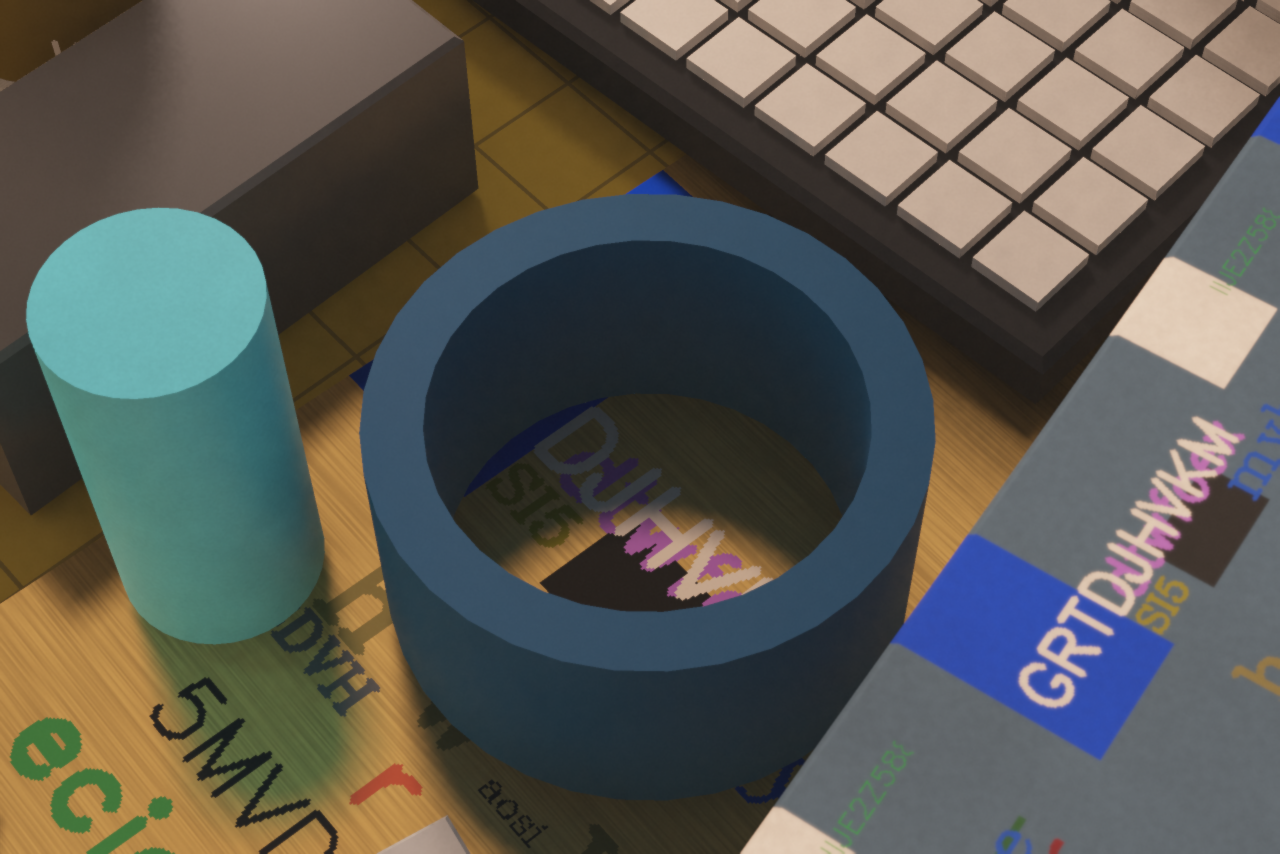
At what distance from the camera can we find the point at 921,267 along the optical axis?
1.493 feet

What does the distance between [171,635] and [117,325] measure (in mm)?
80

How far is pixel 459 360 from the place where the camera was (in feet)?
1.353

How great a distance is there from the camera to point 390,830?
1.327 feet

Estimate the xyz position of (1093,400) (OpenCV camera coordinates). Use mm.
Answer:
(41, -2, 212)

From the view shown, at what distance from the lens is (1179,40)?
48.7 centimetres

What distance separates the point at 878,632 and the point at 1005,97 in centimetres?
13.4

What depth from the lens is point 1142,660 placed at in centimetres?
19.7

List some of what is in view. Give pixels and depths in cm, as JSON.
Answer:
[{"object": "cylinder", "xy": [181, 420], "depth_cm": 36.6}]

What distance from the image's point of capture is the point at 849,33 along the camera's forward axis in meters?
0.486

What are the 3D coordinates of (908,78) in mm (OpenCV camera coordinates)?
(56, -72, 483)

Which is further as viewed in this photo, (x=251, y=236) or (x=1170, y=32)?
(x=1170, y=32)

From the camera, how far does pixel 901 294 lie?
1.513 ft

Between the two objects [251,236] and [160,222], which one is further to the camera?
[251,236]

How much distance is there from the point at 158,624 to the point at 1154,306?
0.826 feet

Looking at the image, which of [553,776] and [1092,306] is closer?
[553,776]

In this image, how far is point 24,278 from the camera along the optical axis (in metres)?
0.417

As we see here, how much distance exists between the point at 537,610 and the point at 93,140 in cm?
13.4
